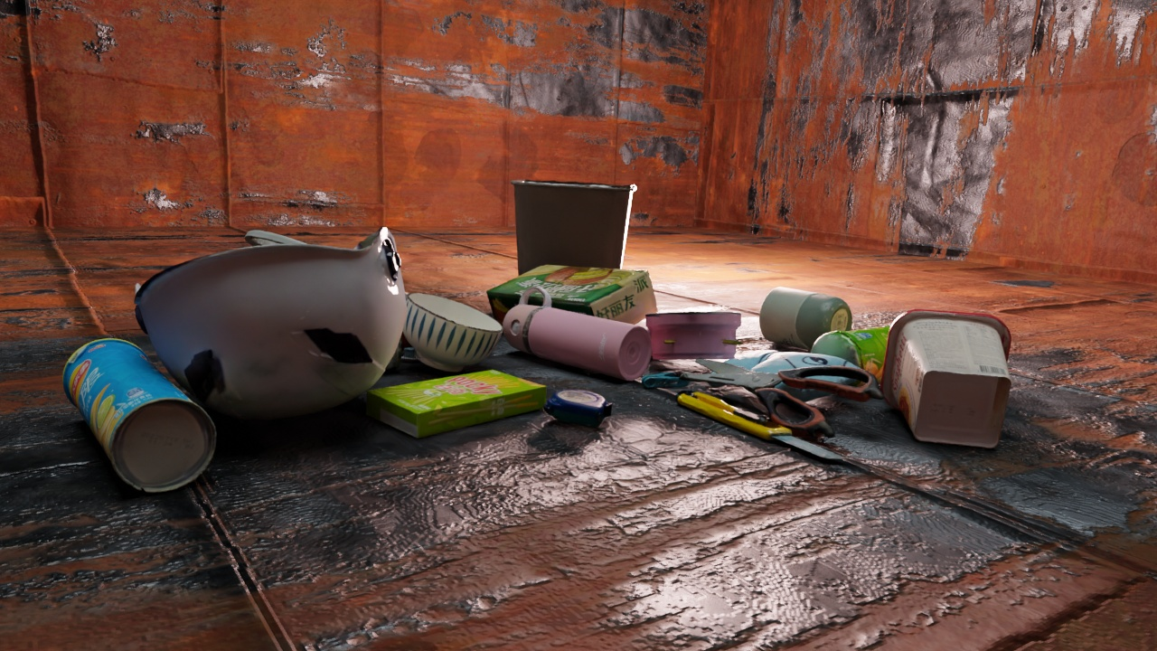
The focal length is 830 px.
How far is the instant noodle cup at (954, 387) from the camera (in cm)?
82.1
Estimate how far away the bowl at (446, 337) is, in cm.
95.9
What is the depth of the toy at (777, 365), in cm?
91.9
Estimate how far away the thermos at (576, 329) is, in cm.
101.5
